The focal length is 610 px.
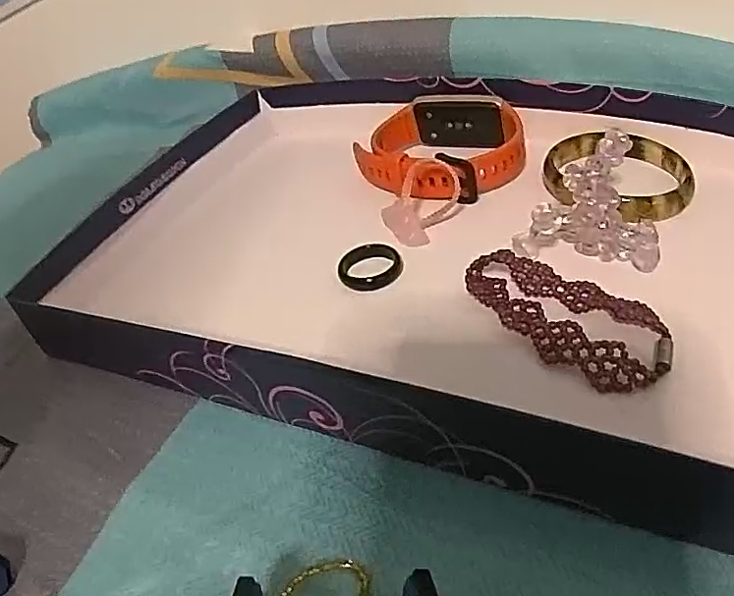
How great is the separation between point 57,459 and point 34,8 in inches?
19.68

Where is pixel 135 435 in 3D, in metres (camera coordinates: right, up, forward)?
(-0.074, -0.042, 0.177)

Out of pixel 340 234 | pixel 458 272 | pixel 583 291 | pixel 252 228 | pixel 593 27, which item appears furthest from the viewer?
pixel 593 27

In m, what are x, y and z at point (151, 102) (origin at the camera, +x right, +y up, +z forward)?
(-0.168, 0.166, 0.452)

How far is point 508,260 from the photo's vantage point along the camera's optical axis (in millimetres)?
190

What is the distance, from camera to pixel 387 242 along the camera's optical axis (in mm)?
225

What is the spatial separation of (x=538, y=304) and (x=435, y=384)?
0.042m

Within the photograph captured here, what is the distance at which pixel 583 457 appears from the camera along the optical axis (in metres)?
0.114

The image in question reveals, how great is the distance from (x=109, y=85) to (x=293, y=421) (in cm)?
42.6

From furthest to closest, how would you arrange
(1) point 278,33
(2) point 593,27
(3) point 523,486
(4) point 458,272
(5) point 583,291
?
(1) point 278,33 → (2) point 593,27 → (4) point 458,272 → (5) point 583,291 → (3) point 523,486

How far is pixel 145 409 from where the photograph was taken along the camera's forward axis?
0.608 ft

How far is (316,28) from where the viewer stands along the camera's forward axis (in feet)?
1.202

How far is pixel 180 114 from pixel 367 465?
0.382 metres

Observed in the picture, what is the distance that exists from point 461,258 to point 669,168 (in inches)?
4.24

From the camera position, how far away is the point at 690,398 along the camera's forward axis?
0.474ft

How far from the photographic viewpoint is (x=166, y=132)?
1.434ft

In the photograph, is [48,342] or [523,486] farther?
[48,342]

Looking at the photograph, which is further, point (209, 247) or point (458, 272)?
point (209, 247)

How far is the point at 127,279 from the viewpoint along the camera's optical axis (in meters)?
0.244

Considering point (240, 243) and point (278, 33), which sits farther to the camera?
point (278, 33)

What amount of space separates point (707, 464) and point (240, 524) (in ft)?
0.366

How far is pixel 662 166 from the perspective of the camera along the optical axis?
0.234m

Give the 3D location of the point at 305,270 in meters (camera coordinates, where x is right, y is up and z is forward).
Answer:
(-0.022, 0.010, 0.222)
